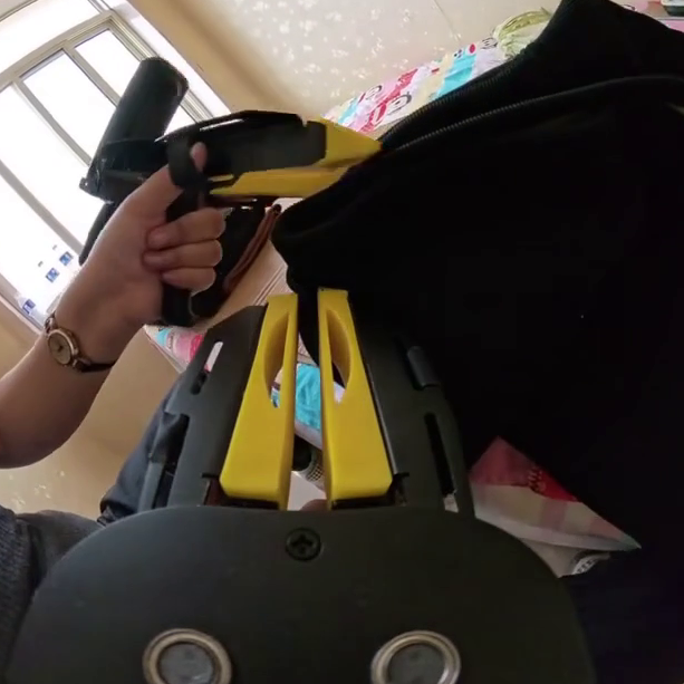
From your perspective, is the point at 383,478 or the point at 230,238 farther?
the point at 230,238

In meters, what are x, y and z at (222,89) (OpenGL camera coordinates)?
(-0.827, 1.819, -1.690)

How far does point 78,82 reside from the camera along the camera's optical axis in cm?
115.9

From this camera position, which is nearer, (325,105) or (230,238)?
(230,238)

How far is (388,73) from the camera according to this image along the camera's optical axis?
139.6cm

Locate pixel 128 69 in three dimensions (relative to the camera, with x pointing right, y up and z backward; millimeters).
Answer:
(-1543, 2005, -1395)

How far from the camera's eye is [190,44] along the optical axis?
145.2 cm

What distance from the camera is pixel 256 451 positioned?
0.222ft

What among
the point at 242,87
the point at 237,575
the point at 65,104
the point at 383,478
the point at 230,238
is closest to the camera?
the point at 237,575

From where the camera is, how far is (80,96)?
121.0 centimetres

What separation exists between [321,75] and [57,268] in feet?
6.819

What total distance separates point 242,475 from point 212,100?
2605 mm

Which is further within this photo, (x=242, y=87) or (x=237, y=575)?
(x=242, y=87)

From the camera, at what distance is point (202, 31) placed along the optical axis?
145.2 centimetres

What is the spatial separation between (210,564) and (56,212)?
7.458 feet

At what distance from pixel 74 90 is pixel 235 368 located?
2.673 meters

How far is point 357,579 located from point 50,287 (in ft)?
6.954

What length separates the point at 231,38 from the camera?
147.0 centimetres

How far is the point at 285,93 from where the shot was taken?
1804 millimetres

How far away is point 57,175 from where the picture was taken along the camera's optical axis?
125.1cm

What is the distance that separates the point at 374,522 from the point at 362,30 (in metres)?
2.093

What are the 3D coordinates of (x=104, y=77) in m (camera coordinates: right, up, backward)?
(-1.662, 1.866, -1.284)

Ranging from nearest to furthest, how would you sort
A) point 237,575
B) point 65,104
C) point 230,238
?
1. point 237,575
2. point 230,238
3. point 65,104
